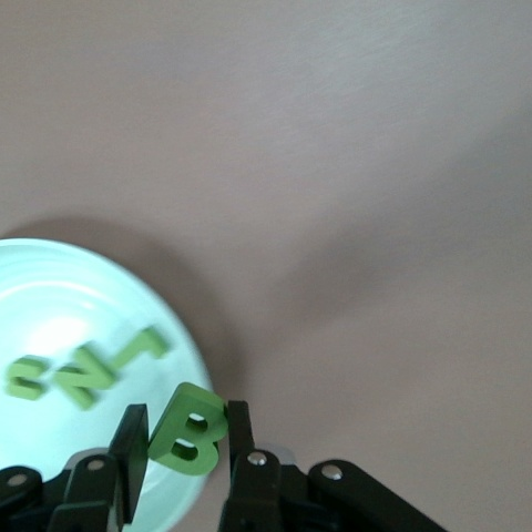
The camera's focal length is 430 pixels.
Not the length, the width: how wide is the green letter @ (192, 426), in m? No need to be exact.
0.02 m

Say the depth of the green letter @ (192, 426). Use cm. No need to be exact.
16 cm

